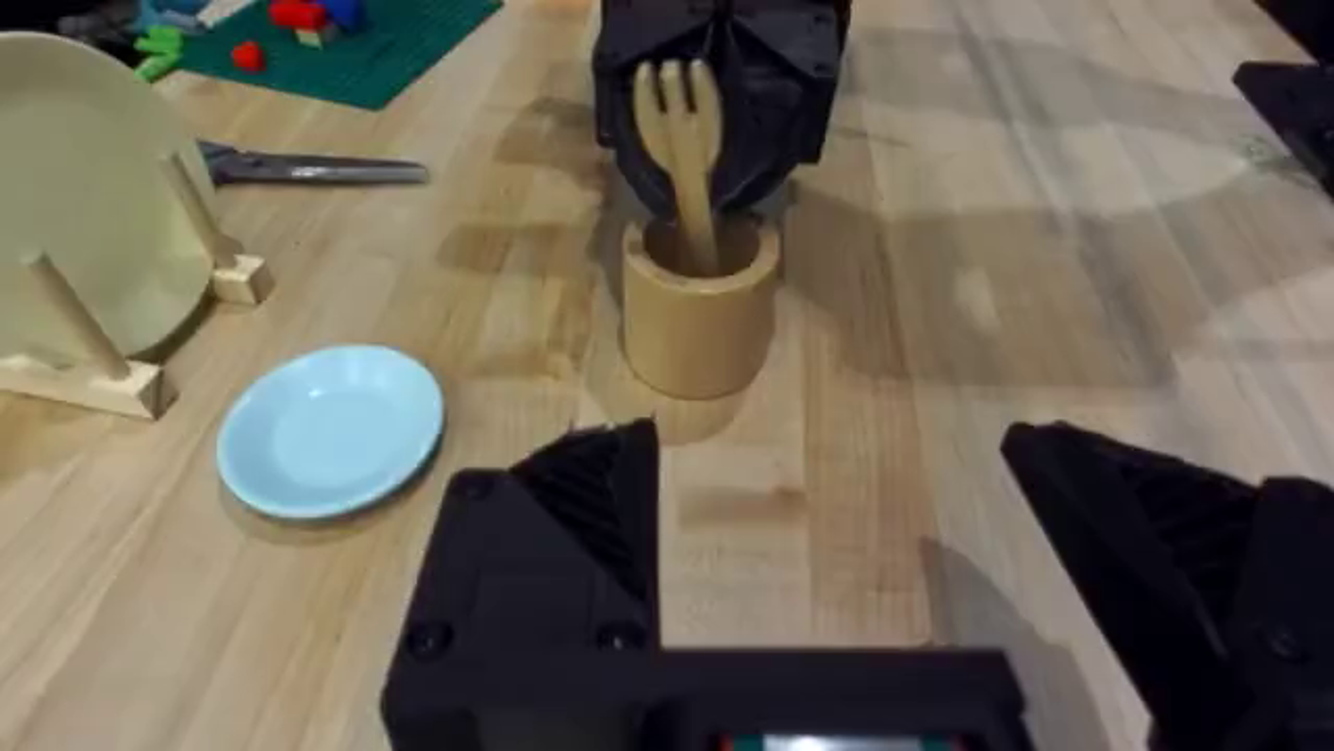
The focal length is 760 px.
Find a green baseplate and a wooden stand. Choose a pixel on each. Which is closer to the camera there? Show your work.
Green baseplate: pixel (372, 61), depth ≈ 47.6 cm
Wooden stand: pixel (697, 320), depth ≈ 27.1 cm
Compare the depths: 27.1 < 47.6
Answer: wooden stand
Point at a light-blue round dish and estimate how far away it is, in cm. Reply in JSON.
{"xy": [330, 430], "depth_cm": 28.3}
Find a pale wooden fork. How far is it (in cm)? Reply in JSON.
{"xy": [678, 132], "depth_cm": 24.1}
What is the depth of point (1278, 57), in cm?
51.0
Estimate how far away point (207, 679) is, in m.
0.226
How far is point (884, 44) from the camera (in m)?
0.512
